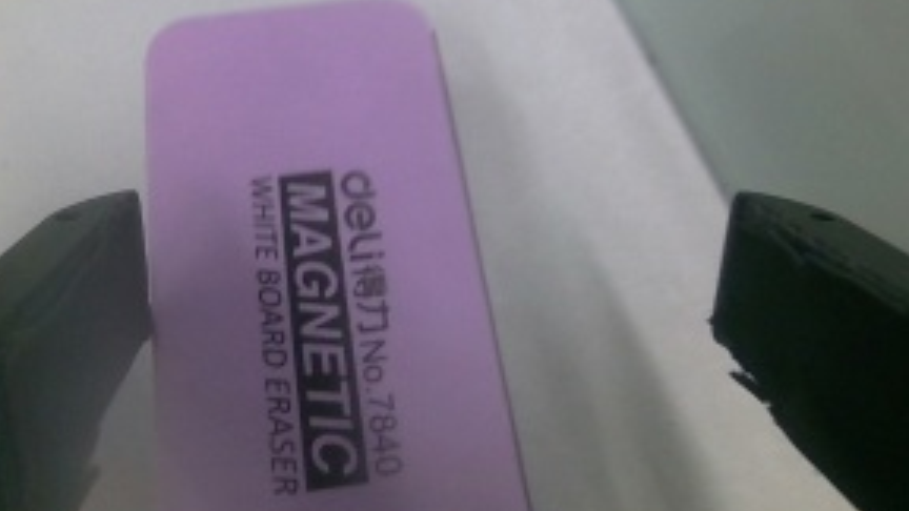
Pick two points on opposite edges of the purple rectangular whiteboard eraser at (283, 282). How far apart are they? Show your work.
Real span ≈ 4.7 cm
Edges: (153, 285), (481, 278)
Apparent span = √((481 - 153)² + (285 - 278)²) = 328 px
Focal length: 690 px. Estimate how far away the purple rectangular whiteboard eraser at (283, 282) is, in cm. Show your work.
Distance = focal length · real span / apparent span = 690 · 4.7 / 328 = 9.9 cm
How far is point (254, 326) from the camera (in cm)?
10.1
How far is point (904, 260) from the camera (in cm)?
7.2
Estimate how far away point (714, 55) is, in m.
0.134
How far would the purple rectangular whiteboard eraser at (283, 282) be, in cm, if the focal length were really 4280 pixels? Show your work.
Distance = focal length · real span / apparent span = 4280 · 4.7 / 328 = 61.3 cm
